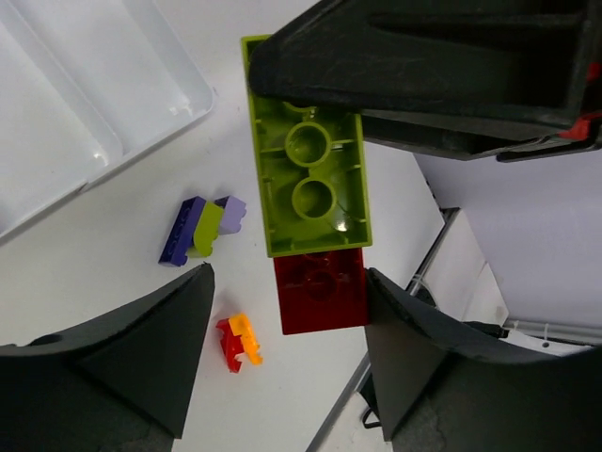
Turning the photo 90 degrees so its left edge becomes the bottom, would the purple brick at pixel (235,209) be below or above the gripper?
below

If an ultrasonic sensor beside the lens pinged both, which echo would return last: the green brick at pixel (310,164) or the purple brick at pixel (235,209)?
the purple brick

In a depth image where larger numbers mean farther from the camera, which would have the larger value, the purple brick at pixel (235,209) or the green brick at pixel (310,164)?
the purple brick

